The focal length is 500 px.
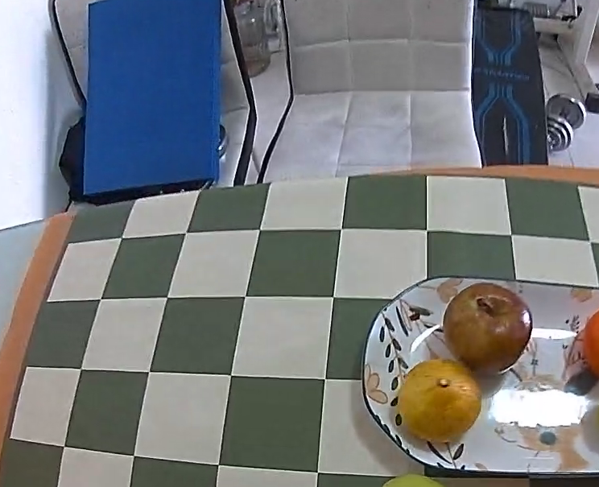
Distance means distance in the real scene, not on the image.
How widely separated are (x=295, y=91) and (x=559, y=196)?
77.5 centimetres

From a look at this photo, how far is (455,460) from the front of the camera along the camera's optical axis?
301 millimetres

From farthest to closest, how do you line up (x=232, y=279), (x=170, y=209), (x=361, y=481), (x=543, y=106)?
(x=543, y=106) → (x=170, y=209) → (x=232, y=279) → (x=361, y=481)

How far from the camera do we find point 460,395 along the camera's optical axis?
290 mm

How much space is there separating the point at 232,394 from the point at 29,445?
0.219 metres

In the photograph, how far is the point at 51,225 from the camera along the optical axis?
0.566 metres

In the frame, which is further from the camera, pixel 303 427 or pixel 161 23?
pixel 161 23

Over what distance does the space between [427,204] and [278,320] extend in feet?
0.600

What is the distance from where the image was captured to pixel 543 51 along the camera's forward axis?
1894mm

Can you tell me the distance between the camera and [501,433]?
0.318 metres

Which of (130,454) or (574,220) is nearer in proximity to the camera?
(130,454)

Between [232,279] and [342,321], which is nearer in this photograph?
[342,321]

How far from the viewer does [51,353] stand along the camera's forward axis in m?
0.452

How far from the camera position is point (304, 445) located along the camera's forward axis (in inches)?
13.81

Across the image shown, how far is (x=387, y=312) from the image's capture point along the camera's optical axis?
1.231ft

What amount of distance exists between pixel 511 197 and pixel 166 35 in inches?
29.90

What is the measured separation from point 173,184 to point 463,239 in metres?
0.667

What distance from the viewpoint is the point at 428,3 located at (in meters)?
0.915

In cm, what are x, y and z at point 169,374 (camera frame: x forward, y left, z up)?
(41.0, 11.6, -10.8)

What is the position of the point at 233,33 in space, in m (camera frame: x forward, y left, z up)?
(1.012, 0.158, 0.464)

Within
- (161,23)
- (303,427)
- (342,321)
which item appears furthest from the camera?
(161,23)

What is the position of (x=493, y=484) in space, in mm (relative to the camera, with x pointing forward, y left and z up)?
(304, -138, -171)

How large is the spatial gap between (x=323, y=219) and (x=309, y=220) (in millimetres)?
13
